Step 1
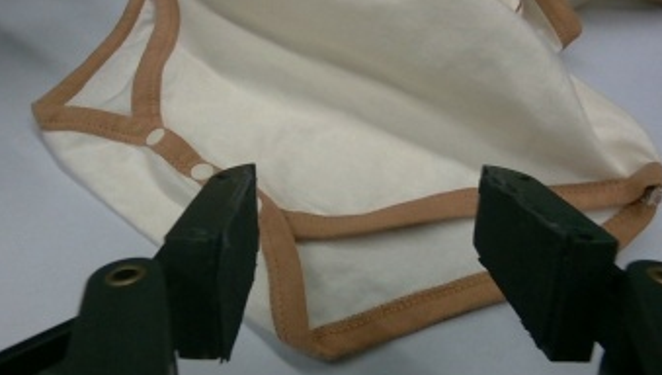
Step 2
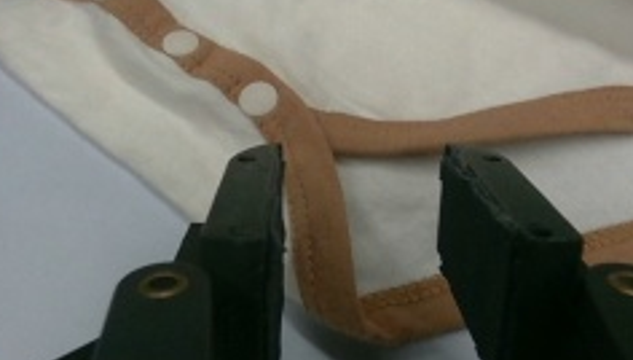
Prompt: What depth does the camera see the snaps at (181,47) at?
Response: That's 148 millimetres.

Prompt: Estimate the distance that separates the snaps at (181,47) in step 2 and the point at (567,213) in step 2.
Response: Roughly 99 millimetres in a straight line.

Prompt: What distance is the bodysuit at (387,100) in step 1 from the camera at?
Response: I'd estimate 195 millimetres.

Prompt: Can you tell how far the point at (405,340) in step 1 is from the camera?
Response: Estimated at 138 millimetres.

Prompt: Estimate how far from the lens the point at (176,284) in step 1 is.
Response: About 69 millimetres from the camera.

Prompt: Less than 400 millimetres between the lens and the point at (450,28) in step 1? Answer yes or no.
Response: yes

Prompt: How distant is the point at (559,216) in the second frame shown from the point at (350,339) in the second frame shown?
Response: Looks like 56 millimetres.

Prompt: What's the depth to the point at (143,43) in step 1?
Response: Looks like 223 millimetres.

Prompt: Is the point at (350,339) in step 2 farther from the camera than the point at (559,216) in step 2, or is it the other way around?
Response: The point at (350,339) in step 2 is further away.

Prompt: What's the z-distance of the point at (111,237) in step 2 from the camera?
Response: Maybe 125 millimetres.

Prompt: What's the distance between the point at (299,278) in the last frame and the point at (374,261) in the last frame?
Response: About 14 millimetres apart.

